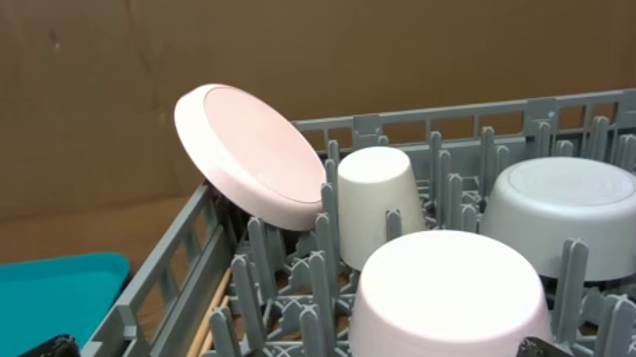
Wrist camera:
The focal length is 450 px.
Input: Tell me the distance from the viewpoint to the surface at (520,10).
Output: 56.4 cm
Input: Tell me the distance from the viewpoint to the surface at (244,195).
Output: 36.8 cm
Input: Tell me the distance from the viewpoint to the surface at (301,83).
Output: 58.5 cm
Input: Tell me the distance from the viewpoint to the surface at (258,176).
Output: 38.7 cm
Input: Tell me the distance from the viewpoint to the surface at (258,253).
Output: 34.7 cm
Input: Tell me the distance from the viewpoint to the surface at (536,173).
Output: 34.8 cm
